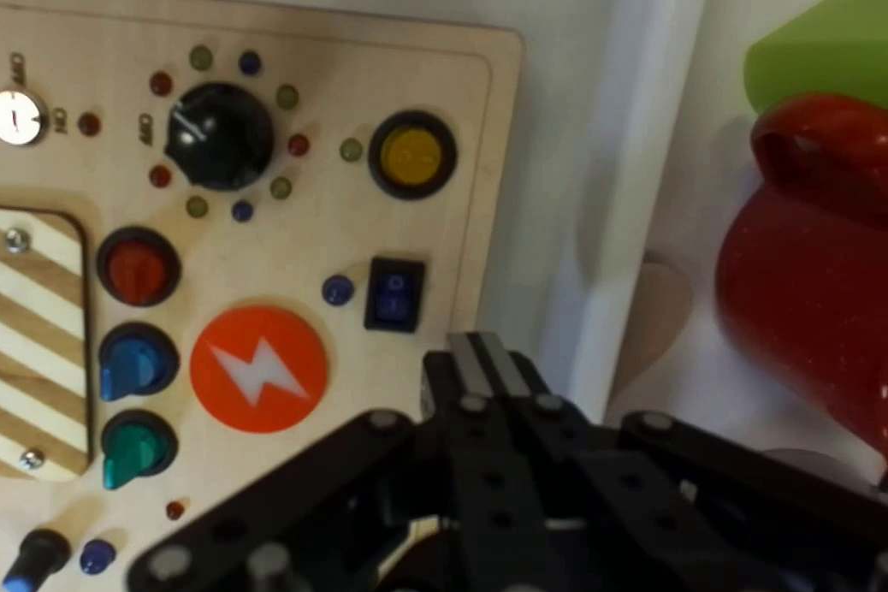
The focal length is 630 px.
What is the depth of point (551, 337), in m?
0.206
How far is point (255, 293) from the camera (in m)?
0.175
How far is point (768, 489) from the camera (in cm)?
10.3
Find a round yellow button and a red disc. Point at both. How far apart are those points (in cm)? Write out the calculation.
Round yellow button: pixel (412, 148), depth ≈ 16.1 cm
Red disc: pixel (135, 262), depth ≈ 16.9 cm
Offset in the image plane ≈ 7.9 cm
Depth offset = 16.9 - 16.1 = 0.8 cm
Total distance = √(offset in the image plane² + depth offset²) = √(7.9² + 0.8²) = 7.9 cm
